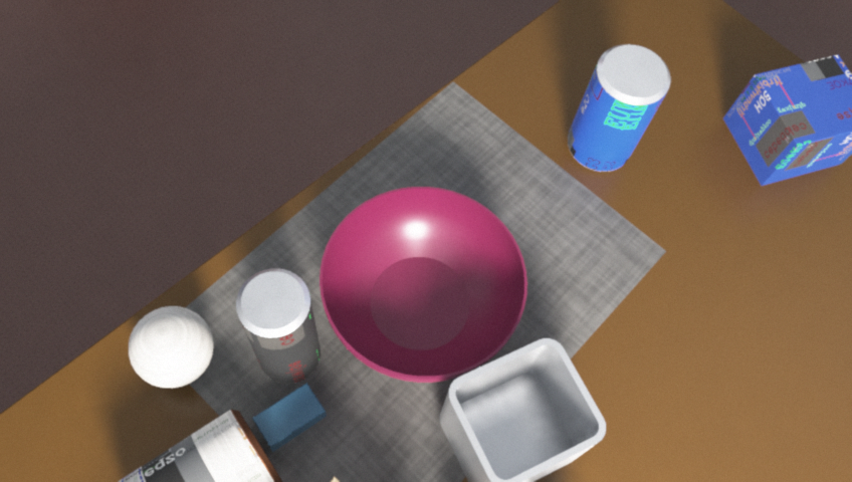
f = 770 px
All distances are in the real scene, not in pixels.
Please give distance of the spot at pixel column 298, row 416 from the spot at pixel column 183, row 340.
11.1cm.
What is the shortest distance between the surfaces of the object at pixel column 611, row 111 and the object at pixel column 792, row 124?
10.9cm.
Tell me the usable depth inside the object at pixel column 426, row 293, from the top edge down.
5.8cm.
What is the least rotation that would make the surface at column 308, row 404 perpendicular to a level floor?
90 degrees.
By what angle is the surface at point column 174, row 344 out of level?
23 degrees.
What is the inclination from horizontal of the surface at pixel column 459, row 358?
43 degrees.
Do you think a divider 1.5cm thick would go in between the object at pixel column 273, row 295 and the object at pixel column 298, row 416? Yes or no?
No.
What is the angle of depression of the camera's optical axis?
64 degrees.
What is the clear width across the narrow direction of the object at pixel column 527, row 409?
7.8cm.
